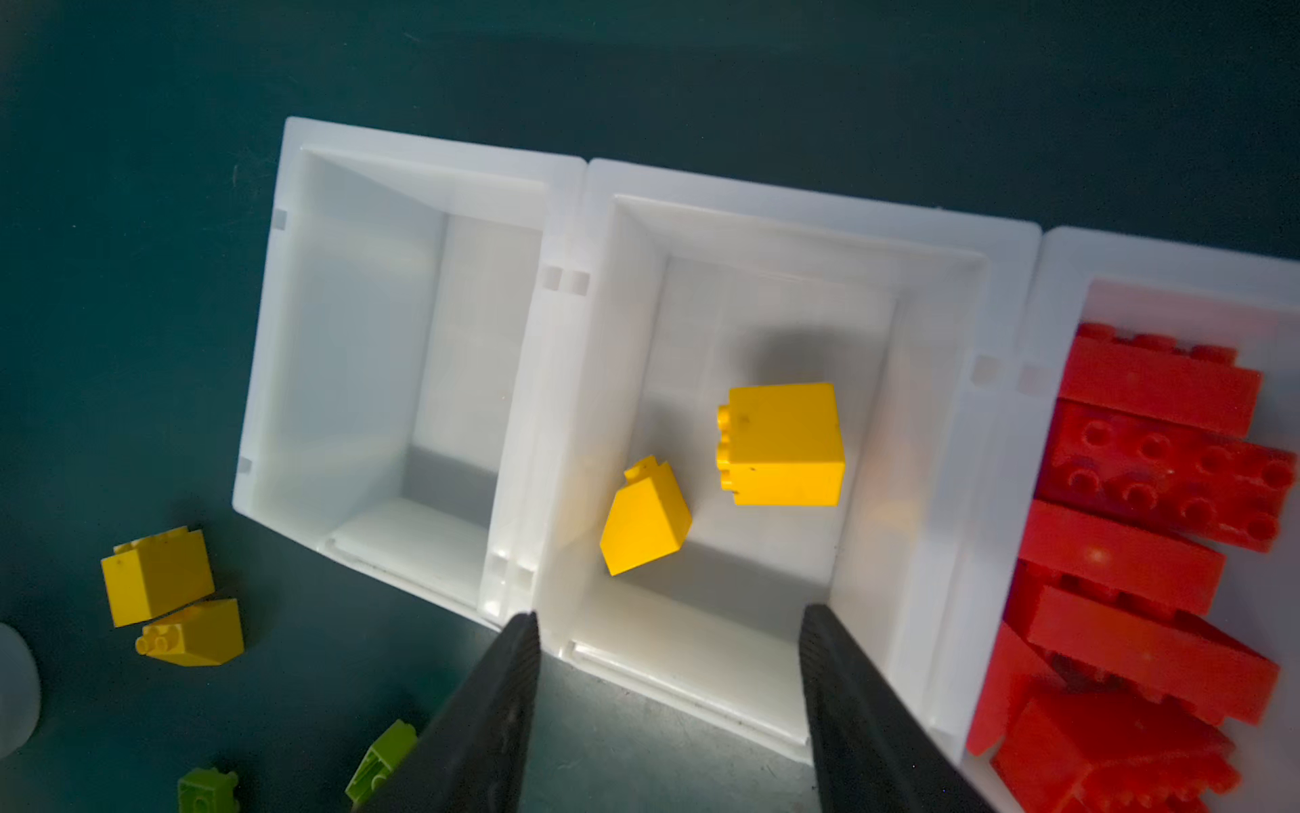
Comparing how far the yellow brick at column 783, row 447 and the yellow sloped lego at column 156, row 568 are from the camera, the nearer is the yellow brick.
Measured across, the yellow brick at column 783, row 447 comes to 4.0 centimeters.
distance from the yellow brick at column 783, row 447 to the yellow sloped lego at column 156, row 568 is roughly 36.2 centimeters
